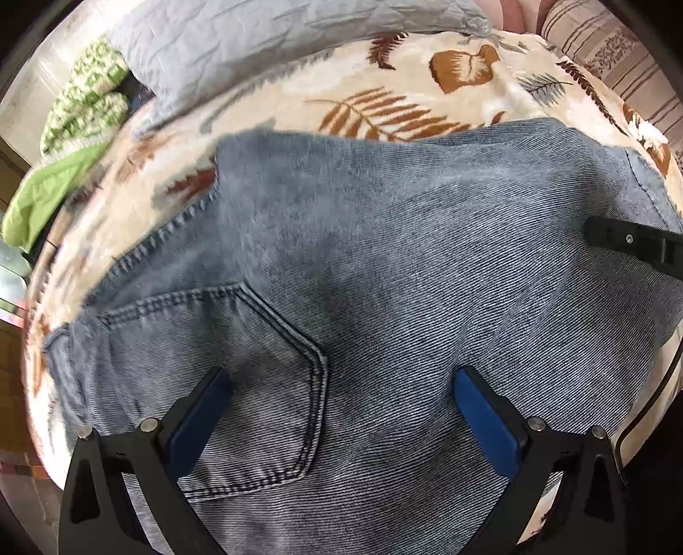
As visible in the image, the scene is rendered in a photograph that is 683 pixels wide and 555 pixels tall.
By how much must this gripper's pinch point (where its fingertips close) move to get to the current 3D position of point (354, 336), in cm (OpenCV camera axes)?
(0.6, -1.8, -2.5)

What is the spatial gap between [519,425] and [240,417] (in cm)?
11.4

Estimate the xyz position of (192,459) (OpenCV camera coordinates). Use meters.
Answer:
(-0.049, 0.055, 0.064)

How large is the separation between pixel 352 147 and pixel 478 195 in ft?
0.227

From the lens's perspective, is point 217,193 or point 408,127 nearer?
point 217,193

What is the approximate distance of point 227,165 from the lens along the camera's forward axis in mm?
122

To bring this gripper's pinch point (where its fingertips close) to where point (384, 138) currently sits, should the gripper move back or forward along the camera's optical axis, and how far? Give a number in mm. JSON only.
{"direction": "forward", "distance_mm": 48}

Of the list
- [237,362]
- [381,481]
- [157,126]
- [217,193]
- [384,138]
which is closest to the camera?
[381,481]

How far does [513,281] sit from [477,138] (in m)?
0.100

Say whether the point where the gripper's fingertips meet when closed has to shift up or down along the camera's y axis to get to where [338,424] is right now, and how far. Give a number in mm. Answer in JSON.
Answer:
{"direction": "down", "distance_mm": 19}

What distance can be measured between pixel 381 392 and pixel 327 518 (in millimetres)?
64

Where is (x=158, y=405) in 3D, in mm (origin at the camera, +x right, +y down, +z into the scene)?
(-92, 56, 100)

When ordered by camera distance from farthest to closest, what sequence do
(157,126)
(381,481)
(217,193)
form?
(157,126)
(217,193)
(381,481)

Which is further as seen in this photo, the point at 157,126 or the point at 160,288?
the point at 157,126

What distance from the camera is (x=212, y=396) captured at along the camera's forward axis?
87 mm

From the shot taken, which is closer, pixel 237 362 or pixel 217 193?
pixel 237 362

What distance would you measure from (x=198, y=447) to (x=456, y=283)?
4.65 inches

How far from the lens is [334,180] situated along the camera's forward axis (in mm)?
119

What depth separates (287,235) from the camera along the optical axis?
11.2cm

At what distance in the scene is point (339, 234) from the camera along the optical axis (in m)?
0.114

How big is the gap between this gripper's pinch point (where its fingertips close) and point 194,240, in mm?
115

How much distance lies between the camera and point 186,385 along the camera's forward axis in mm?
106

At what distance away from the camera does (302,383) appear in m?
0.105

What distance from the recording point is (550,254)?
0.098m

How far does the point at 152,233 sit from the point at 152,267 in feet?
0.082

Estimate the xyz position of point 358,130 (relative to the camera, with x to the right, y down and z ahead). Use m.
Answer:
(0.015, -0.135, 0.187)

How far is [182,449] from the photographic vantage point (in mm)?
60
